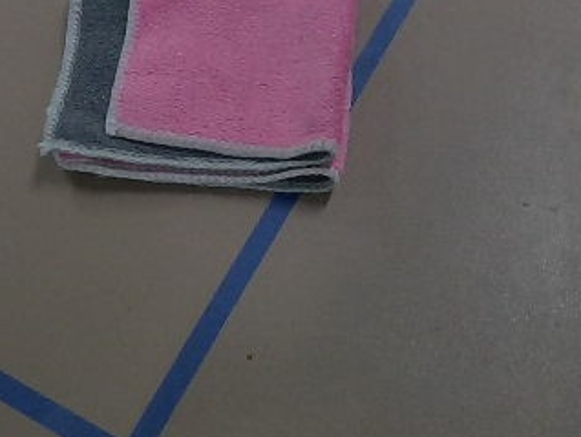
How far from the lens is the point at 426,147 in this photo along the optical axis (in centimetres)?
36.8

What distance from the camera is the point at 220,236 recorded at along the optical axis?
35.3cm

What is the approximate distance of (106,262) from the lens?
0.349 m

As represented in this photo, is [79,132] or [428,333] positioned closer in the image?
[428,333]

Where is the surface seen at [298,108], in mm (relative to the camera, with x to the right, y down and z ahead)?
(3, -47, 360)

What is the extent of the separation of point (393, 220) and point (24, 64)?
190 mm

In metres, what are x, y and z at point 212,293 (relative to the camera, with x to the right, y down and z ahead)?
(-0.032, 0.031, 0.342)

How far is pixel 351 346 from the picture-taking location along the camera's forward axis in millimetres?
331

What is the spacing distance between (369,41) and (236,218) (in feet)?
0.352

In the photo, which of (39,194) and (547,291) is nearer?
(547,291)

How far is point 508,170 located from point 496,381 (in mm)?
90

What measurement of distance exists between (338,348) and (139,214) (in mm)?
102

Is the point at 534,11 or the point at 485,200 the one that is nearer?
the point at 485,200

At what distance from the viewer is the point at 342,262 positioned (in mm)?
346

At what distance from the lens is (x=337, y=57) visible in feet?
1.192

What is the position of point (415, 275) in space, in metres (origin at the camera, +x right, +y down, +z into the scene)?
(0.050, 0.023, 0.343)

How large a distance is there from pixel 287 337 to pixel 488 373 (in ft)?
0.252

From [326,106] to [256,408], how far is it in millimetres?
126

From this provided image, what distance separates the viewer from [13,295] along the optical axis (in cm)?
34.4

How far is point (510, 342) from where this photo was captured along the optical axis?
330 mm

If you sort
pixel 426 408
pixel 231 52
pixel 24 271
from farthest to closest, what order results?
pixel 231 52, pixel 24 271, pixel 426 408

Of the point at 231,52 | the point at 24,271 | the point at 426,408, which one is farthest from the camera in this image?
the point at 231,52

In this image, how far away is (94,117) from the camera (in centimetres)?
36.7
